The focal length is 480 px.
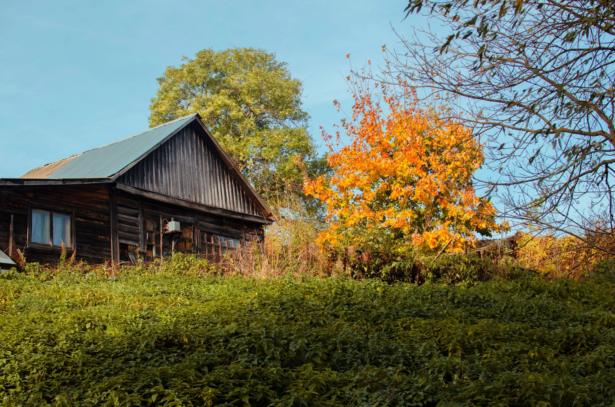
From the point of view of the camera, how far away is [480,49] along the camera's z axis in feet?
17.7

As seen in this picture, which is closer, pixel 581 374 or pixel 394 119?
pixel 581 374

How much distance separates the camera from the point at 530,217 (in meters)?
6.19

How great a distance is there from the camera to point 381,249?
14.6 m

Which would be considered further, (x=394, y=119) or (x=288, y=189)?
(x=288, y=189)

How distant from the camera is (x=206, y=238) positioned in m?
19.0

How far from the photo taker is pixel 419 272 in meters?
14.4

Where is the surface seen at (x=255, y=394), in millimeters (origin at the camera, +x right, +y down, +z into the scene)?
(-560, 2076, 5258)

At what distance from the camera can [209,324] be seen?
7879mm

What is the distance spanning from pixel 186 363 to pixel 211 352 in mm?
568

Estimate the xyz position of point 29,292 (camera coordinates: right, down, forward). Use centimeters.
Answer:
(-588, 189, 1023)

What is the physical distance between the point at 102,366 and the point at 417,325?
4.99 m

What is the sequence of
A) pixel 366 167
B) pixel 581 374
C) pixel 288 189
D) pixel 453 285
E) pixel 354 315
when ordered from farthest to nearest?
pixel 288 189
pixel 366 167
pixel 453 285
pixel 354 315
pixel 581 374

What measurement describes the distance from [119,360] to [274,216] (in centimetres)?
1336

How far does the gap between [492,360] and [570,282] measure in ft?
28.0

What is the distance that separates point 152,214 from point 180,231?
3.67 feet

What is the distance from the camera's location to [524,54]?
6.41m

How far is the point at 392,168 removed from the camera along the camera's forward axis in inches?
631

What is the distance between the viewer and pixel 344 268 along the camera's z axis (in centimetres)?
1406

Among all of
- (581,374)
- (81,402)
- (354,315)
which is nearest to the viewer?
(81,402)

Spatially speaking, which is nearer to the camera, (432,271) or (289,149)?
(432,271)

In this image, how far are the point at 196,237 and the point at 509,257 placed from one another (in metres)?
11.2

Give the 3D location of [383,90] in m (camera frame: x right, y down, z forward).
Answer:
(1.49, -2.22, 9.51)
